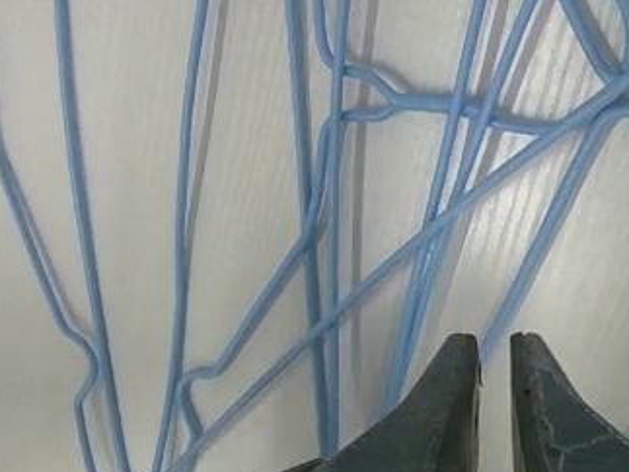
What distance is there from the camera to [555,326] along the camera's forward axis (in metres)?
0.27

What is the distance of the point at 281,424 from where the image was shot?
34.6 centimetres

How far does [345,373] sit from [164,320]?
0.09 m

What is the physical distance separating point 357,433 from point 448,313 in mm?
65

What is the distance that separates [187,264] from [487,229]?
131 mm

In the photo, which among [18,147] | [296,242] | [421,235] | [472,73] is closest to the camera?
[472,73]

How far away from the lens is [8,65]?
37.6 centimetres

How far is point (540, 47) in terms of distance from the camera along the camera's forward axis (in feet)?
0.81

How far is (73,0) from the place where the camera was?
0.35m

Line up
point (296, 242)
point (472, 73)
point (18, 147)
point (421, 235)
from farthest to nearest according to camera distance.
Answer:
1. point (18, 147)
2. point (296, 242)
3. point (421, 235)
4. point (472, 73)

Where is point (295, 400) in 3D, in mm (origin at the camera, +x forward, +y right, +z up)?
(339, -6, -65)

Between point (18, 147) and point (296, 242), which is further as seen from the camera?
point (18, 147)

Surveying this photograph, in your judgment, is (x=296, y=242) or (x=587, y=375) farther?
(x=296, y=242)

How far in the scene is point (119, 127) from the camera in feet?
1.15

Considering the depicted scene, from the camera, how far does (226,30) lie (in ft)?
1.02

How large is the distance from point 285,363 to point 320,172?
0.08m

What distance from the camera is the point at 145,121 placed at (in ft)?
1.13

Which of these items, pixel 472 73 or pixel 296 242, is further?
pixel 296 242

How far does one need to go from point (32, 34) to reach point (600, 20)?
9.08 inches

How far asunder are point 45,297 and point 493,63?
0.782 ft

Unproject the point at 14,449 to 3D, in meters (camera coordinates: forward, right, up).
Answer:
(0.447, -0.141, -0.104)

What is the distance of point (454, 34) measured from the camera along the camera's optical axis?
262 millimetres

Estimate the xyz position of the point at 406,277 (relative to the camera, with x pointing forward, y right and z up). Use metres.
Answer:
(0.295, 0.033, -0.015)
